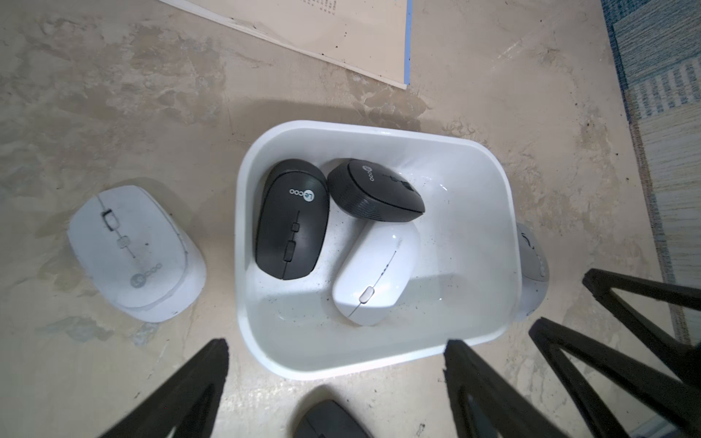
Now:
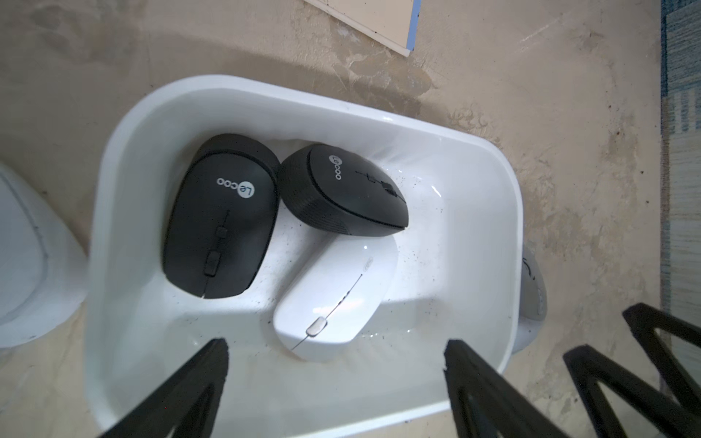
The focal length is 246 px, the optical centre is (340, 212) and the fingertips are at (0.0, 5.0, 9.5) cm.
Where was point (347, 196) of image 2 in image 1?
[380, 192]
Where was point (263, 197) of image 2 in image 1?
[319, 201]
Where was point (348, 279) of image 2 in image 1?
[385, 255]
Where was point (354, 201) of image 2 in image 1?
[385, 195]
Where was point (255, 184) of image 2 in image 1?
[314, 191]
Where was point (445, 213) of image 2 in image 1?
[451, 204]
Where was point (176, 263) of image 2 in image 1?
[265, 253]
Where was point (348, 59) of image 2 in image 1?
[362, 97]
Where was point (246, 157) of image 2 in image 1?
[305, 173]
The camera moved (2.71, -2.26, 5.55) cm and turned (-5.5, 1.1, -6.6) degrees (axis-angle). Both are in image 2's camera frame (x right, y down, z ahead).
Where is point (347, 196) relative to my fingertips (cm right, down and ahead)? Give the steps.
Same point in image 1: (380, 192)
Lens distortion: small
Without the rotation = (380, 192) rotated by (5.5, -1.1, 6.6) degrees = (379, 173)
Parallax in x = 379 - 347 = 32 px
Pixels from centre = 379 - 340 = 39 px
Depth = (focal length * move right - pixels from centre * move ahead) / parallax = (246 * 2.71 - 39 * 5.55) / 32 = (666.66 - 216.45) / 32 = 450.21 / 32 = 14.1 cm
Right of the camera = (x - centre x) * depth / focal length = (347 - 340) * 14.1 / 246 = 0.4 cm
Down from the camera = (y - centre y) * depth / focal length = (196 - 212) * 14.1 / 246 = -0.9 cm
From the fingertips = (right, down, depth) - fingertips = (0.4, -0.9, 14.1) - (0.0, 5.0, 9.5) = (0.4, -5.9, 4.6) cm
Would closing now pinch that exact spot? no
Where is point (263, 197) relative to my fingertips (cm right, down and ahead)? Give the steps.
Same point in image 1: (319, 201)
Lens distortion: small
Without the rotation = (319, 201) rotated by (5.5, -1.1, 6.6) degrees = (317, 175)
Parallax in x = 317 - 263 = 54 px
Pixels from centre = 317 - 340 = -23 px
Depth = (focal length * move right - pixels from centre * move ahead) / parallax = (246 * 2.71 - (-23) * 5.55) / 54 = (666.66 - (-127.65)) / 54 = 794.31 / 54 = 14.7 cm
Right of the camera = (x - centre x) * depth / focal length = (263 - 340) * 14.7 / 246 = -4.6 cm
Down from the camera = (y - centre y) * depth / focal length = (197 - 212) * 14.7 / 246 = -0.9 cm
From the fingertips = (right, down, depth) - fingertips = (-4.6, -0.9, 14.7) - (0.0, 5.0, 9.5) = (-4.6, -5.9, 5.2) cm
Would closing now pinch that exact spot? no
